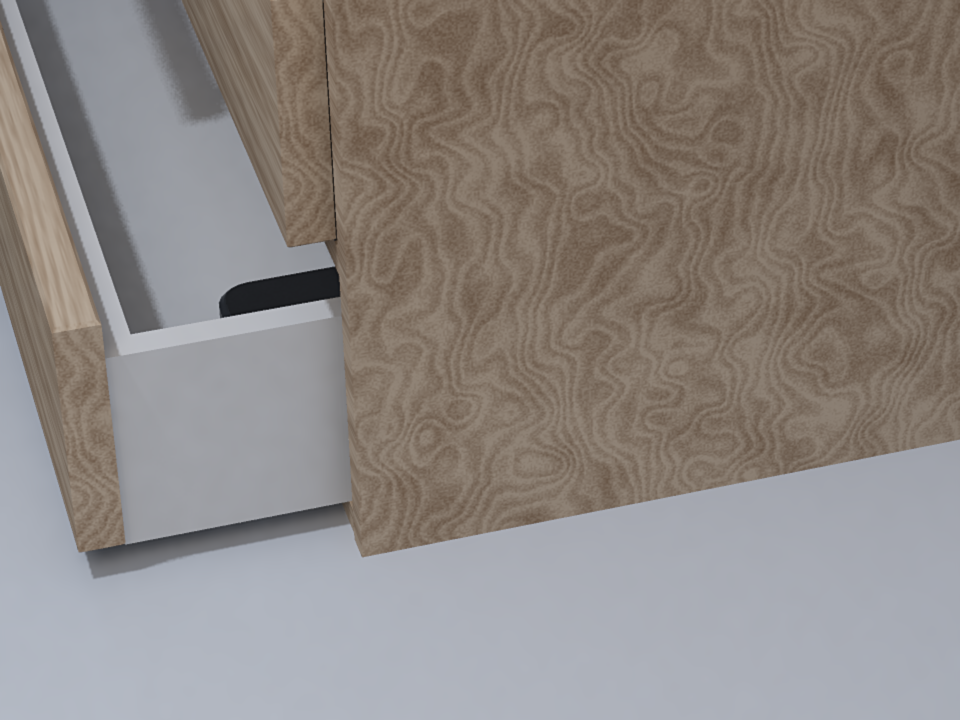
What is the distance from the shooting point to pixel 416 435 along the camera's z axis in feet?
2.632

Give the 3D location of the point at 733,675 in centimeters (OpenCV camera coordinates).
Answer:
(6.1, 7.6, 78.0)

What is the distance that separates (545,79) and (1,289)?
21.6cm

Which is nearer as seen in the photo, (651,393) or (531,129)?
(531,129)

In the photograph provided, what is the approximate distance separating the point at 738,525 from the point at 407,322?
10.8cm

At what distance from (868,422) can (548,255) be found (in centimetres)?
11.2

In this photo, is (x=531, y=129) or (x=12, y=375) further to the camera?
(x=12, y=375)

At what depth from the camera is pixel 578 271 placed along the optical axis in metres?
0.787

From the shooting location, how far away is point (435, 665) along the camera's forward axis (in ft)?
2.578

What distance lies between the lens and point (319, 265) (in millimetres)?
908

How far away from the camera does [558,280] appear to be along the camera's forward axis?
0.787 metres

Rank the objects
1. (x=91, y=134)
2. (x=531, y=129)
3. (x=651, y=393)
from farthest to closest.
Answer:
(x=91, y=134)
(x=651, y=393)
(x=531, y=129)

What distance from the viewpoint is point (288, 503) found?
821mm

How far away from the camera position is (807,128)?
78.2cm

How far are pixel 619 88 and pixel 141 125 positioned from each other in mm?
250

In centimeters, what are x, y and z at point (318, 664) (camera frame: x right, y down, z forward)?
(-3.9, 7.4, 78.7)

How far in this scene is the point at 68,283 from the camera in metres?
0.784

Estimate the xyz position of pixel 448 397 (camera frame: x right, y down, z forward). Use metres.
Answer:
(-0.008, 0.009, 0.798)

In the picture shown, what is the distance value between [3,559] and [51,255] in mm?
83

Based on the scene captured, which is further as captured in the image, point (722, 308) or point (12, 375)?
point (12, 375)

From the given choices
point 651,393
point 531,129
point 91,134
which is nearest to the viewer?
point 531,129

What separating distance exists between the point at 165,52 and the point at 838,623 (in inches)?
12.73

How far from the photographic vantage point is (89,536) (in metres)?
0.807
